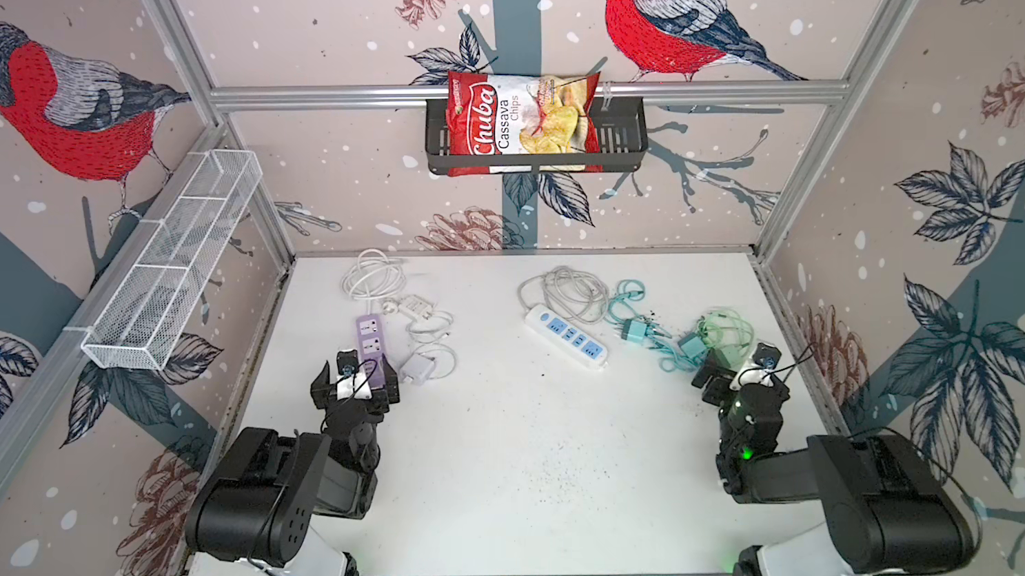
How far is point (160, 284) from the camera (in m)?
0.766
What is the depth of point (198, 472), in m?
0.919
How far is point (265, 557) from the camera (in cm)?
45.7
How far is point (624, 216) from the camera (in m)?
1.235
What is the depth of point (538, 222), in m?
1.240
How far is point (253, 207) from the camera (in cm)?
115.0
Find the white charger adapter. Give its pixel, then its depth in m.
(416, 304), 1.111 m
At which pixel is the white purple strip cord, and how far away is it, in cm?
(379, 277), 118.7 cm
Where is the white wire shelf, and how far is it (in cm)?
(145, 315), 72.4 cm
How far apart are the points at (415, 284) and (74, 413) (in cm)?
66.3
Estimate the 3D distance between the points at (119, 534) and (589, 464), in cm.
74.4
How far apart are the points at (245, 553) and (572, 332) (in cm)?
73.3
